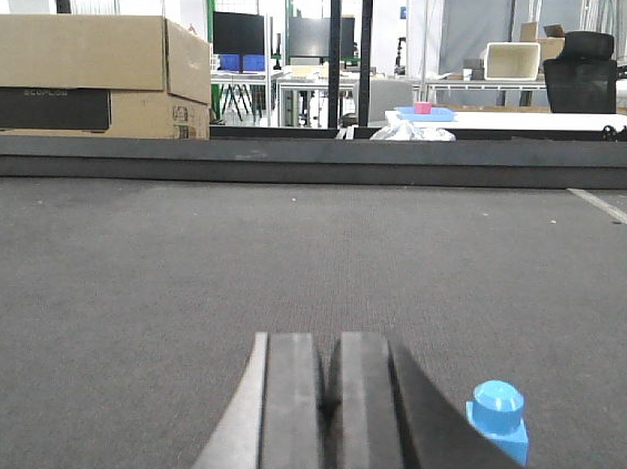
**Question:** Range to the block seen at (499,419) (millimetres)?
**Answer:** I'd estimate 309mm.

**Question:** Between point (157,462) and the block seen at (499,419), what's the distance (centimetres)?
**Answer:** Looks like 20.8cm.

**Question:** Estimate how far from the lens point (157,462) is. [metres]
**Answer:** About 0.347m.

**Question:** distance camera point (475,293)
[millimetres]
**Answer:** It's roughly 564mm from the lens.

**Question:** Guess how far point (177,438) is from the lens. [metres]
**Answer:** It's 0.367m away.

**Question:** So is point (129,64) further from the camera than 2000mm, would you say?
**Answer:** No

